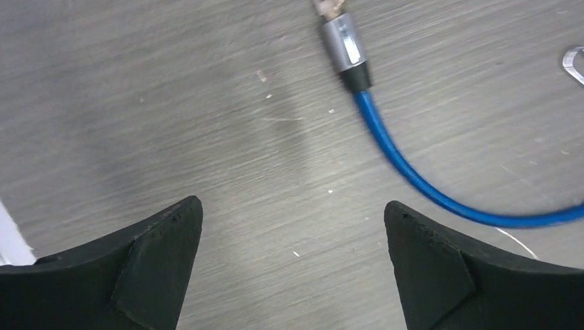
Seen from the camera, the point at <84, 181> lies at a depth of 266 millimeters.
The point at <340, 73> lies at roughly 258 millimeters from the camera.
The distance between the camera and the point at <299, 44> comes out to 259 millimeters.
